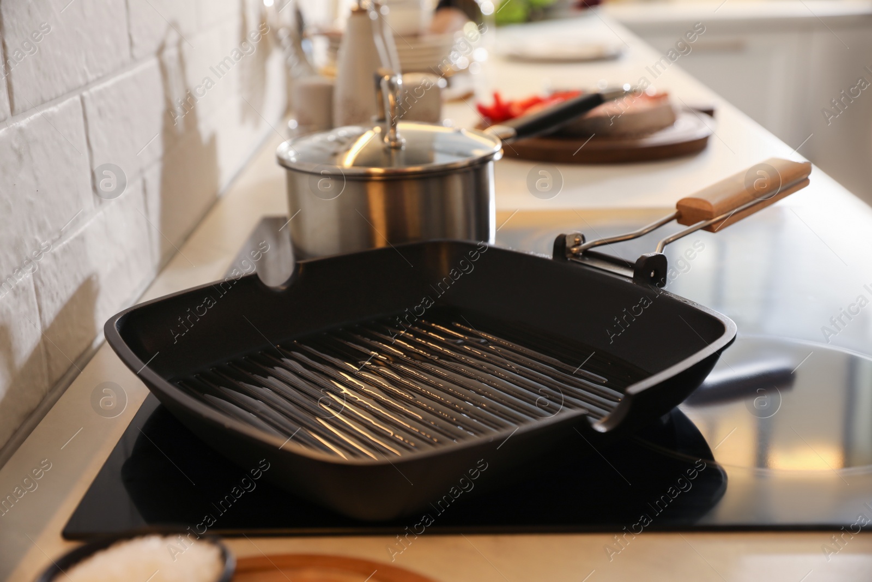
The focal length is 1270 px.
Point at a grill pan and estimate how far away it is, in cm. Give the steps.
Pixel: (434, 358)
Edges: (162, 400), (806, 180)
Apparent span = sqrt((806 - 162)**2 + (400 - 180)**2) = 681 px
True span ~ 43.0 cm
Distance = focal length * true span / apparent span = 1270 * 43.0 / 681 = 80.2 cm
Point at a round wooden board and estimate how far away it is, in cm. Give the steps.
Pixel: (620, 148)
Edges: (505, 155), (713, 132)
Apparent span = sqrt((713 - 505)**2 + (155 - 132)**2) = 209 px
True span ~ 21.5 cm
Distance = focal length * true span / apparent span = 1270 * 21.5 / 209 = 130.6 cm
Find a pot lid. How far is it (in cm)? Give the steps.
Pixel: (386, 158)
Edges: (276, 153), (501, 145)
Apparent span = sqrt((501 - 276)**2 + (153 - 145)**2) = 225 px
True span ~ 16.6 cm
Distance = focal length * true span / apparent span = 1270 * 16.6 / 225 = 93.7 cm
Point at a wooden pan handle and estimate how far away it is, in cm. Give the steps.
Pixel: (744, 193)
Edges: (678, 219), (810, 167)
Apparent span = sqrt((810 - 678)**2 + (219 - 167)**2) = 142 px
True span ~ 10.0 cm
Distance = focal length * true span / apparent span = 1270 * 10.0 / 142 = 89.4 cm
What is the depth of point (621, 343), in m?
0.82
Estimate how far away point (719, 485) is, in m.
0.70
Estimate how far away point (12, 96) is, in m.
0.76
